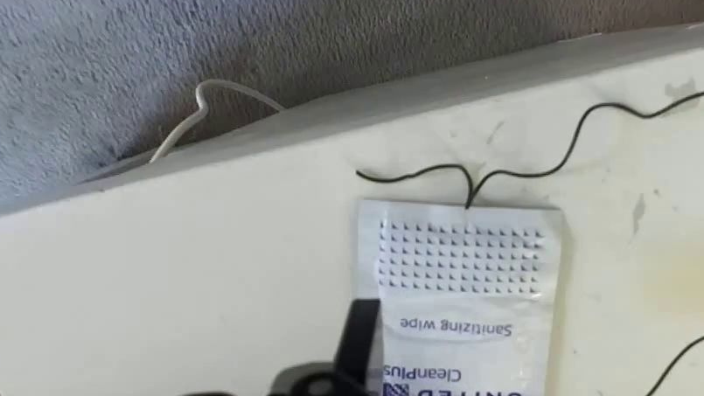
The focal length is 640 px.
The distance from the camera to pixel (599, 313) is 20.1 cm.
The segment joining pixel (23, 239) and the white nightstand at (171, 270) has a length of 4.7 cm.
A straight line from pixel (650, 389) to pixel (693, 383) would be 1.5 cm long.
